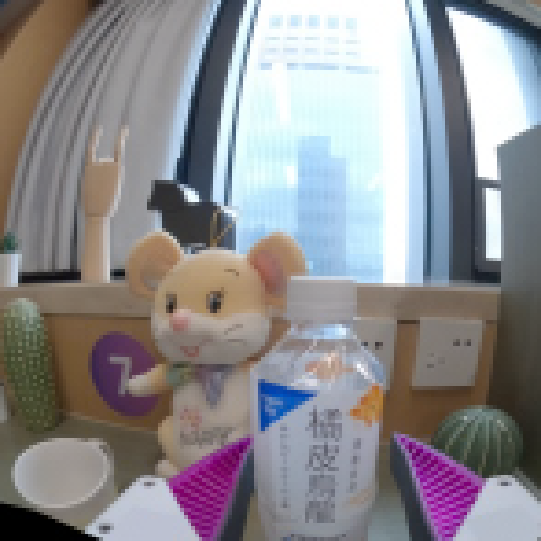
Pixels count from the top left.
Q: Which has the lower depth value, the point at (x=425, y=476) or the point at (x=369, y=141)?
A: the point at (x=425, y=476)
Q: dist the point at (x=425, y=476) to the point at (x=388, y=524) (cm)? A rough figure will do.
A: roughly 19 centimeters
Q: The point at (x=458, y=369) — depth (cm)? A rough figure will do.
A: roughly 34 centimeters
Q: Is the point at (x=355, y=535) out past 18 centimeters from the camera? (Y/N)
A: N
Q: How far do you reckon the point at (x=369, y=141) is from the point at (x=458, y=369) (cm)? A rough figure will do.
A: roughly 89 centimeters
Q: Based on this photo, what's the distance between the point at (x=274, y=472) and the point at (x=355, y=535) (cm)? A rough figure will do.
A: roughly 6 centimeters
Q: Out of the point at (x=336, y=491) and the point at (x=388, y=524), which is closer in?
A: the point at (x=336, y=491)
